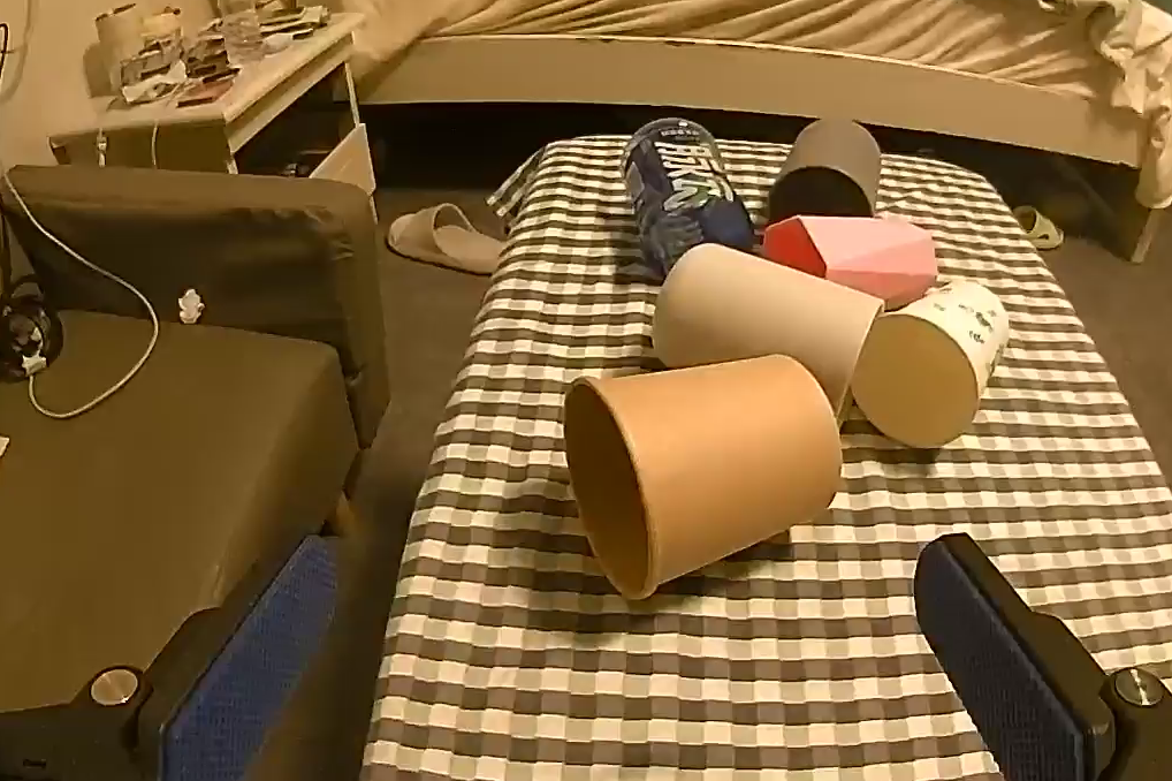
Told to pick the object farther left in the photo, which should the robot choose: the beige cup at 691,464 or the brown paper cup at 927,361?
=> the beige cup
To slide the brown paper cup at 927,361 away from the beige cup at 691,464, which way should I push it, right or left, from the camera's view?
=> right
